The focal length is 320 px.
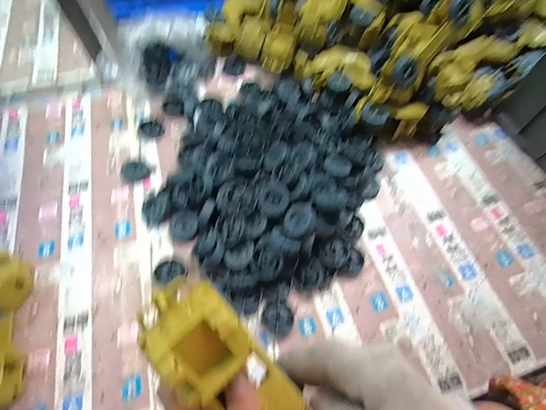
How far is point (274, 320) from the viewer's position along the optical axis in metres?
0.37

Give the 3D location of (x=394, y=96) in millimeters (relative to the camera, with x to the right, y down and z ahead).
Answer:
(176, -155, 448)

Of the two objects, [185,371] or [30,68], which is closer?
[185,371]

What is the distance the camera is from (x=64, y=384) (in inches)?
14.06

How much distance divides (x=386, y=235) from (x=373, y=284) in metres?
0.07

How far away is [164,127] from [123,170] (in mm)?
98

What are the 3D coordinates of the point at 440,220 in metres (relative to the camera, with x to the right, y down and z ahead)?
(0.243, 0.023, 0.447)

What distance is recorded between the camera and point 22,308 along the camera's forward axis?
1.294 feet

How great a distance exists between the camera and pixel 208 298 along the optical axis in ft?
0.68

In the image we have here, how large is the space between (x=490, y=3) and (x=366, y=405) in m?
0.59

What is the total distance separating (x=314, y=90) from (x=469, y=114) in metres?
0.26

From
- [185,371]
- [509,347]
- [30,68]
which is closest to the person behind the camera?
[185,371]

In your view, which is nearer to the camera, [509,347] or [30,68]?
[509,347]

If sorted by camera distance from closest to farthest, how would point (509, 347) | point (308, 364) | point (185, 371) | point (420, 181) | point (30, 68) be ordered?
point (185, 371) → point (308, 364) → point (509, 347) → point (420, 181) → point (30, 68)

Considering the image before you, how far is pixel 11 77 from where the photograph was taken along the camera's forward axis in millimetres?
586

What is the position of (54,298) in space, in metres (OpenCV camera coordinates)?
(-0.263, 0.113, 0.401)

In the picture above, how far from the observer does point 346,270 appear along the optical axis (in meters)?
0.40

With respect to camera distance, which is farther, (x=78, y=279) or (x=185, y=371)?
(x=78, y=279)

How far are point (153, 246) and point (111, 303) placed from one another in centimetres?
8.0

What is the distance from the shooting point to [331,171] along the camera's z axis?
0.43 m

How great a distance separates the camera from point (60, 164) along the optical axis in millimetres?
495

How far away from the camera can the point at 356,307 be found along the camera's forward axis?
1.280ft

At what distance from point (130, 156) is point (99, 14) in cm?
20.3
